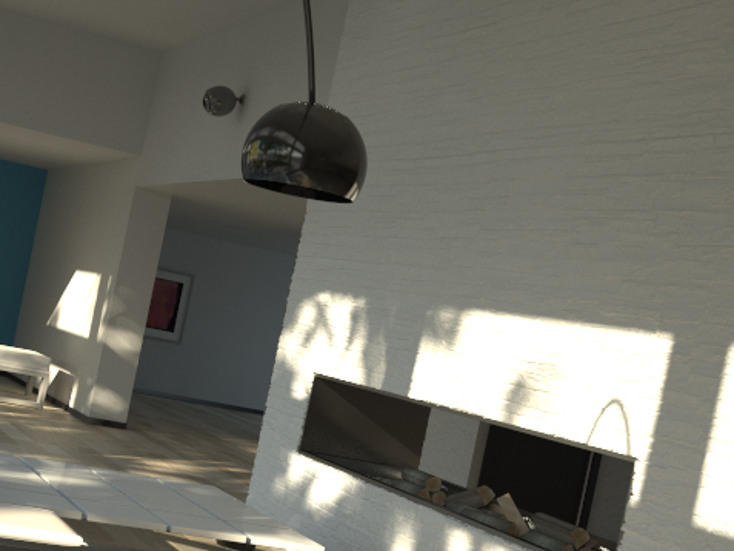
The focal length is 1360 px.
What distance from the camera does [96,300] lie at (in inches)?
445

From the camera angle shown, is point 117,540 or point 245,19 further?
point 245,19

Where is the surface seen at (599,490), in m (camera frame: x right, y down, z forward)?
(1.61, 1.50, 9.68)

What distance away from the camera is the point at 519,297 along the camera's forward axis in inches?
206

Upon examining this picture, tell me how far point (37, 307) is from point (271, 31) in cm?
552

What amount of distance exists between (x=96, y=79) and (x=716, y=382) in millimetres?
7522

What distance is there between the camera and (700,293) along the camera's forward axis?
14.2 ft

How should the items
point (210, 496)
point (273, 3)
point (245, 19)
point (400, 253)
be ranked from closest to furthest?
point (210, 496) < point (400, 253) < point (273, 3) < point (245, 19)

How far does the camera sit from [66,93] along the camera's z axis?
34.9ft

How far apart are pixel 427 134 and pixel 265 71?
9.05 ft

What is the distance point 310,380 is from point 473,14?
1941mm

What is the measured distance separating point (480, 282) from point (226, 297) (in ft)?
35.4

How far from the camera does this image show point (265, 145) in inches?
117

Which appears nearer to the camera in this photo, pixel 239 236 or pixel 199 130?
pixel 199 130

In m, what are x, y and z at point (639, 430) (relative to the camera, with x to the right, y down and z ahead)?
(0.86, 0.50, 4.45)

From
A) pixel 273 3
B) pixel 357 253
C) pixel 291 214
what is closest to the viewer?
pixel 357 253

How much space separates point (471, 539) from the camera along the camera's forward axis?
5171 millimetres

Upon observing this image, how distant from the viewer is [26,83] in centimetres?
1050

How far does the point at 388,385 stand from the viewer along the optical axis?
237 inches

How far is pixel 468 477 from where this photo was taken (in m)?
9.23

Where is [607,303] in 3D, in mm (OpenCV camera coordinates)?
(808, 100, 4743)

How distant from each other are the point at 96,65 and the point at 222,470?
3452mm

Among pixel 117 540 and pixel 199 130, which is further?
pixel 199 130
